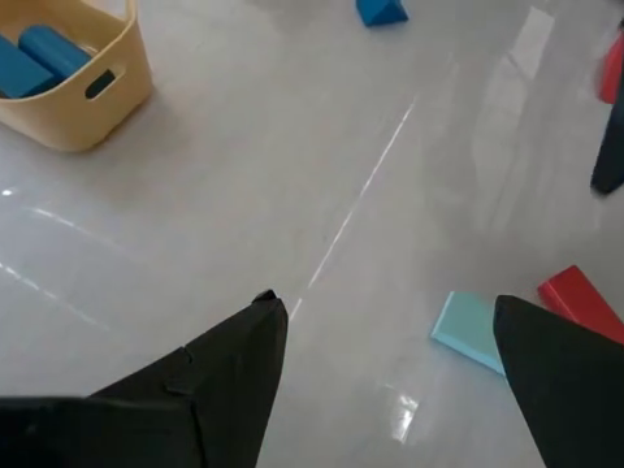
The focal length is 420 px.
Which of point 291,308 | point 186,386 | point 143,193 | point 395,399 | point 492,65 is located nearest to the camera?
point 186,386

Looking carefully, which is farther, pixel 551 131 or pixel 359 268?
pixel 551 131

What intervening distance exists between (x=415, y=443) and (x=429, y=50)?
0.960 feet

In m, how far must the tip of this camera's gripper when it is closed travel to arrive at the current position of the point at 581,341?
0.045

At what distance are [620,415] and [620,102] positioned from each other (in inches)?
6.67

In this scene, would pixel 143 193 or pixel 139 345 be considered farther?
pixel 143 193

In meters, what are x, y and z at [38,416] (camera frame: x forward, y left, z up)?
(0.037, 0.023, -0.015)

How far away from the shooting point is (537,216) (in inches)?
10.61

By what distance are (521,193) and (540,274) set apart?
0.060 metres

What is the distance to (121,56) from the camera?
10.70 inches

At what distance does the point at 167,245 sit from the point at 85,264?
4.8 centimetres

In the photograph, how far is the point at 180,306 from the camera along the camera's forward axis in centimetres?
25.0

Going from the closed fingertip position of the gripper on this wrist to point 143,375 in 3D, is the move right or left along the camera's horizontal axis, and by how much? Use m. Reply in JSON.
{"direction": "left", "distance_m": 0.047}

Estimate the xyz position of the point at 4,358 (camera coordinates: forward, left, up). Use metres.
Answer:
(0.240, 0.163, -0.067)

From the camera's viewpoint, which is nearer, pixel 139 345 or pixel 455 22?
pixel 139 345

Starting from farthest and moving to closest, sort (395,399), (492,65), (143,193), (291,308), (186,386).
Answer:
(492,65) > (143,193) > (291,308) > (395,399) > (186,386)

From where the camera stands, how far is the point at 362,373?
0.755 ft

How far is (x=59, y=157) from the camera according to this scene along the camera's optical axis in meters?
0.297

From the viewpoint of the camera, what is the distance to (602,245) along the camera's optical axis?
0.259m

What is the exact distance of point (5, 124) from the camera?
28.5 centimetres

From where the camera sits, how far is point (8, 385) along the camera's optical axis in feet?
0.768

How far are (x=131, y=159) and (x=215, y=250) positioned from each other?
92mm

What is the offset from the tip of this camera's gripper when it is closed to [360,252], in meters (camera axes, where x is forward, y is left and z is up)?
(0.154, -0.010, 0.008)

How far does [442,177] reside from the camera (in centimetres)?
28.4

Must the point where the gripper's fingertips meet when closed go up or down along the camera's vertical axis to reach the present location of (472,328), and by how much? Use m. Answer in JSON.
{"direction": "down", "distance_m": 0.032}

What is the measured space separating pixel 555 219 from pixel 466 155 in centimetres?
7.5

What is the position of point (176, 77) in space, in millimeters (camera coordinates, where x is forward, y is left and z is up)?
(328, 101, 118)
